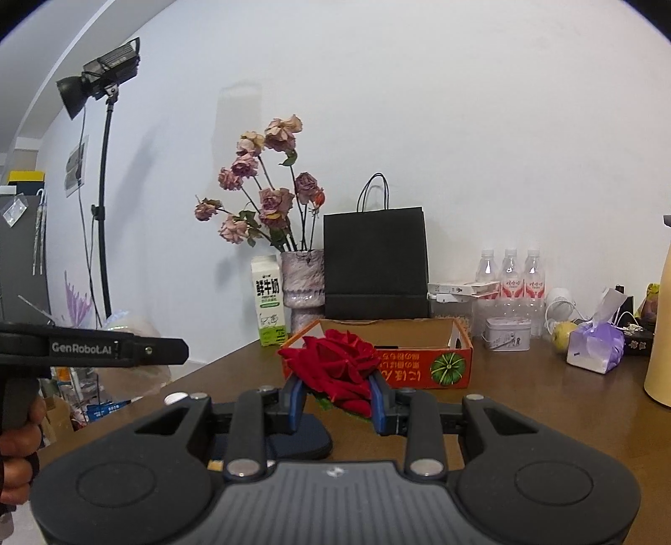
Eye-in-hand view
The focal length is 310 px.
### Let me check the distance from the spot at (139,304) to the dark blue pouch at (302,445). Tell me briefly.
Just about 51.6 inches.

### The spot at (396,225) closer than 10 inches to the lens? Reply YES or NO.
NO.

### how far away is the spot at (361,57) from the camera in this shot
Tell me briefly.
29.5 inches from the camera.

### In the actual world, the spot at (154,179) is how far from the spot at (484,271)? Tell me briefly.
Just about 51.7 inches.

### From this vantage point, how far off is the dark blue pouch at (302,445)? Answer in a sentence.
It's roughly 12.8 inches from the lens.

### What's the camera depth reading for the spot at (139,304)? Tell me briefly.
Estimated at 50.0 inches.

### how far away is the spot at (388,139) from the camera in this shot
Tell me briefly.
30.7 inches from the camera.

